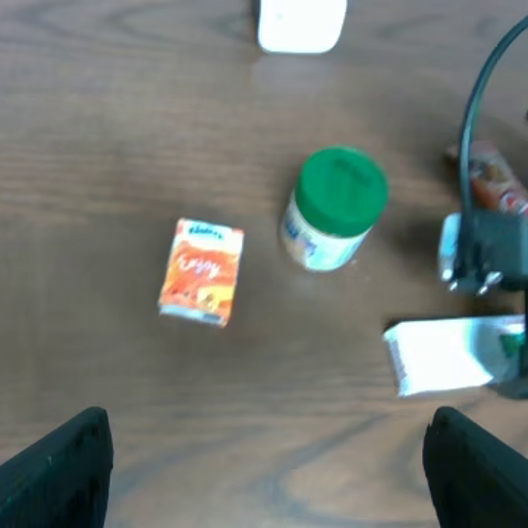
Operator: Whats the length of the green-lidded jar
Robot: 0.100m
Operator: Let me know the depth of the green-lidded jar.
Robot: 0.342m
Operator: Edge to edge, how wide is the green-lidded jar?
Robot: 0.061m
